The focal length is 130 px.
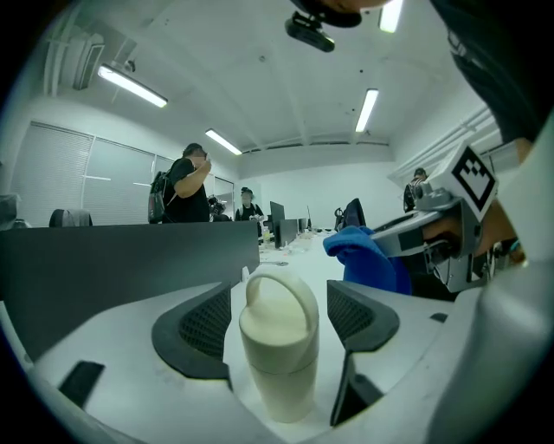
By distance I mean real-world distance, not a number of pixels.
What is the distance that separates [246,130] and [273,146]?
1214 mm

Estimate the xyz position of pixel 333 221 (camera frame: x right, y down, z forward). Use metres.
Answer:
(1.509, 0.029, 3.476)

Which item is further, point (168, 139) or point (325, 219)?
point (325, 219)

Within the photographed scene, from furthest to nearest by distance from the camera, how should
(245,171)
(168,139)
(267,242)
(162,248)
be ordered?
1. (245,171)
2. (168,139)
3. (267,242)
4. (162,248)

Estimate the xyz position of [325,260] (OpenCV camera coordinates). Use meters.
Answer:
(0.263, 0.228, 0.700)

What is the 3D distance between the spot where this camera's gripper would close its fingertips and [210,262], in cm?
33.7

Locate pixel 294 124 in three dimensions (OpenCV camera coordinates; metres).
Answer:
(0.391, -2.493, 2.916)

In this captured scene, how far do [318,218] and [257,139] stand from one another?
9.624 feet

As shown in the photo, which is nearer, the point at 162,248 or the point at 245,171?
the point at 162,248

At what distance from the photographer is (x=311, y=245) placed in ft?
3.60

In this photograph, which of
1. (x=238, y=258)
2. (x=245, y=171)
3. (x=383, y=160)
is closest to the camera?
(x=238, y=258)

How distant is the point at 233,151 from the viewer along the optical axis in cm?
289.7

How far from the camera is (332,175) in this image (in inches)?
136.95

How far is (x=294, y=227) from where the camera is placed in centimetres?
154.4

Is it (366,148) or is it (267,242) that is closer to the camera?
(267,242)

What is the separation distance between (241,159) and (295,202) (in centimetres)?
247.6

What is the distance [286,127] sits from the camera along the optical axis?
306.0 cm

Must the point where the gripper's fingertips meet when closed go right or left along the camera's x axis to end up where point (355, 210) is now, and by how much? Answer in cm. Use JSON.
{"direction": "right", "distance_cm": 75.1}

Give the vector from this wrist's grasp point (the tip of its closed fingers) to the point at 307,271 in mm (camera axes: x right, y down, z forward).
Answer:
(121, 182, 457)

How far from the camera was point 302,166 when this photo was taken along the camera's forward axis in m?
3.72

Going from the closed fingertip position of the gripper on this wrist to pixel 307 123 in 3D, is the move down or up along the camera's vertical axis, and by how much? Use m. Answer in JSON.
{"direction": "up", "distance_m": 2.493}

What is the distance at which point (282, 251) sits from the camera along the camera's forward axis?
94.8cm

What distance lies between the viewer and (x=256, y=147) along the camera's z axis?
369.4cm

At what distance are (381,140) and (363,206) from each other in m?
2.20

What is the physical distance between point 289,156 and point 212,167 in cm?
229.6

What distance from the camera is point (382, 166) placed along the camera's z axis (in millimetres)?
3063

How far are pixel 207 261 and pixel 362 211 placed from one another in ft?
4.63
